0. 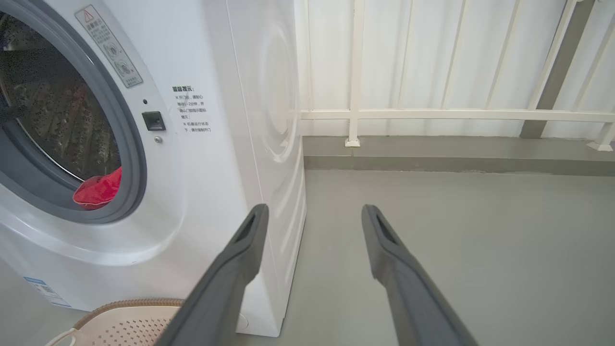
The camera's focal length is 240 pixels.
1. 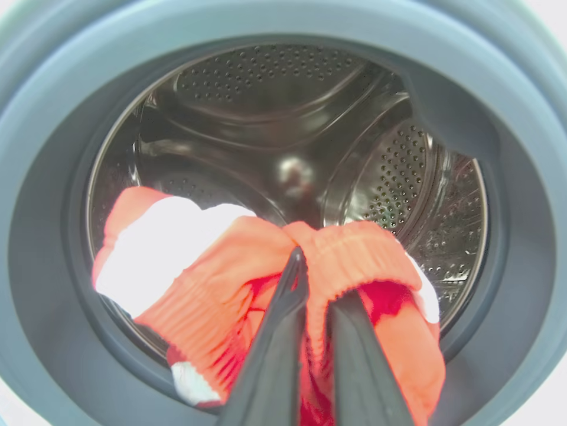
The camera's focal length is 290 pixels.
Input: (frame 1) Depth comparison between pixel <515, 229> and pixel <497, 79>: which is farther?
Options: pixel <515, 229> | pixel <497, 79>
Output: pixel <515, 229>
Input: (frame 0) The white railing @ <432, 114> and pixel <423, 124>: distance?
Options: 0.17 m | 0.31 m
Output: 0.17 m
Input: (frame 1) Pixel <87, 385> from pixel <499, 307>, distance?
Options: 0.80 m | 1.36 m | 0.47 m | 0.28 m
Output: 0.28 m
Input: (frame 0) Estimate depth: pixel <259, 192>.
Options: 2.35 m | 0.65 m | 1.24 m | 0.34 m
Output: 0.34 m
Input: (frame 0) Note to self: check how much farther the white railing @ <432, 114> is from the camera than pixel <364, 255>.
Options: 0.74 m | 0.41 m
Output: 0.41 m
